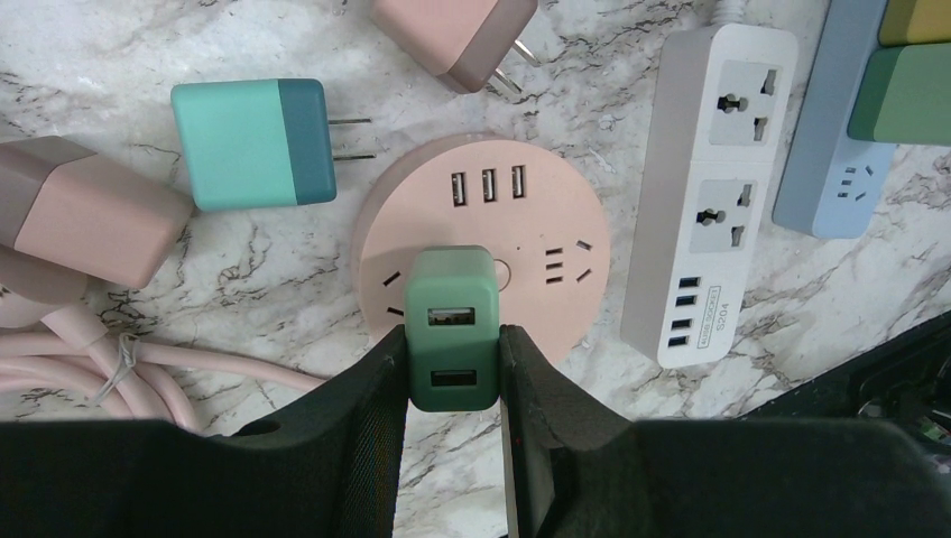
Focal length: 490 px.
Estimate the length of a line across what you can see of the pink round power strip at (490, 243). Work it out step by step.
True size: about 10.7 cm
Edges: (356, 227), (609, 259)
Apparent size = sqrt((609 - 356)^2 + (259 - 227)^2) = 255 px
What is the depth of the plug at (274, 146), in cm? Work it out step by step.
True size: about 4.0 cm
Edges: (270, 79), (278, 205)
Apparent size = sqrt((278 - 270)^2 + (205 - 79)^2) = 126 px
Distance from the camera = focal length * true size / apparent size = 490 * 4.0 / 126 = 15.6 cm
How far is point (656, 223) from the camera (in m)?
0.232
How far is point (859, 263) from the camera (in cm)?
31.6
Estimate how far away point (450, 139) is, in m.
0.190
